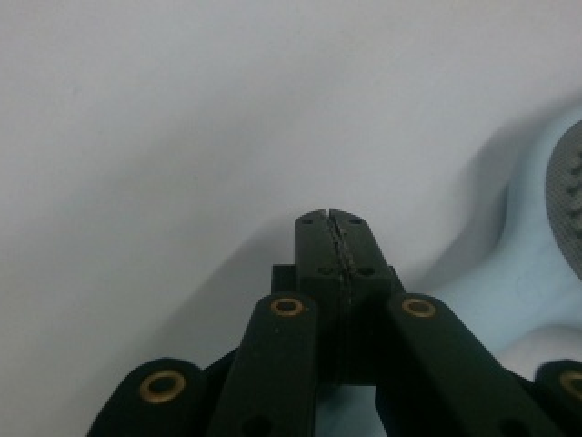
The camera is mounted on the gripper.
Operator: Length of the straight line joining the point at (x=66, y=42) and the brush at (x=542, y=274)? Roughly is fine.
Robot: Straight-line distance, the point at (x=66, y=42) to the brush at (x=542, y=274): 18 centimetres.
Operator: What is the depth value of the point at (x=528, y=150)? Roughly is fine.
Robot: Measured from the camera, the point at (x=528, y=150) is 13 centimetres away.
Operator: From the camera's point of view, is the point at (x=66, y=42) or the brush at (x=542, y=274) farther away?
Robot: Seen from the camera, of the brush at (x=542, y=274) and the point at (x=66, y=42) the further one is the point at (x=66, y=42).
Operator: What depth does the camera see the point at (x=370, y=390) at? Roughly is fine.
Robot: The range from the camera to the point at (x=370, y=390) is 9 centimetres.
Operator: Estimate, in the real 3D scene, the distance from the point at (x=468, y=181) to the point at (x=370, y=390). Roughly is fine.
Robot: The real-world distance between the point at (x=468, y=181) and the point at (x=370, y=390) is approximately 8 centimetres.
